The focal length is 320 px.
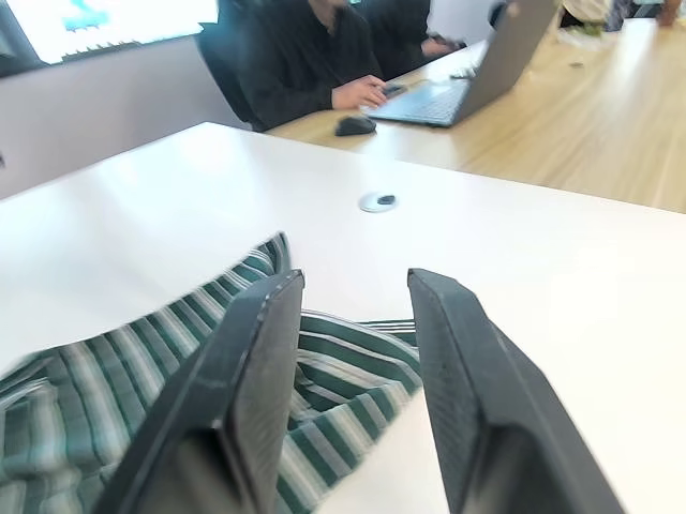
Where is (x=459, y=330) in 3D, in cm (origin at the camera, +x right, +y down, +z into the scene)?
(2.2, 1.2, 6.4)

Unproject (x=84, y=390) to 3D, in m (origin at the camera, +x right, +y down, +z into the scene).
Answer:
(-0.220, 0.100, 0.272)

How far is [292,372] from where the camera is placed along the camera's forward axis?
0.082 metres

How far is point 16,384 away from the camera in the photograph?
0.912 feet

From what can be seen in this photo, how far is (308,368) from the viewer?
0.839 ft

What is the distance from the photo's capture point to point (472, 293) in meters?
0.074

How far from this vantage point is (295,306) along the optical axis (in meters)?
0.088

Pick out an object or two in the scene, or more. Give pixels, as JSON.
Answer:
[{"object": "striped cloth", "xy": [354, 369]}]

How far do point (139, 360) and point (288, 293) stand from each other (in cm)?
27.9

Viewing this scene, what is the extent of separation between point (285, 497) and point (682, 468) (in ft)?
0.768

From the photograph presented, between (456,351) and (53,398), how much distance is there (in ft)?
1.136

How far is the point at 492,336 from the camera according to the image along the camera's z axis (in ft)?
0.206

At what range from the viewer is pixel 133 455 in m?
0.052

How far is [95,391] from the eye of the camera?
0.885 feet
